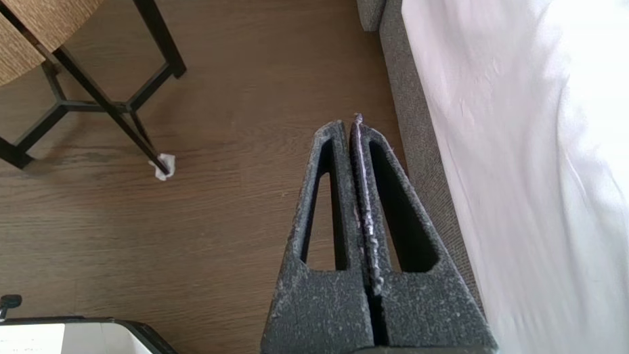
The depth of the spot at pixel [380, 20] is 80 centimetres.
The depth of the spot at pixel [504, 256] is 42 centimetres.
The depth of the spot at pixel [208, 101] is 94 centimetres.
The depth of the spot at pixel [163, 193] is 88 centimetres.
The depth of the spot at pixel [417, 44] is 56 centimetres.
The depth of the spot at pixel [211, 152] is 91 centimetres.
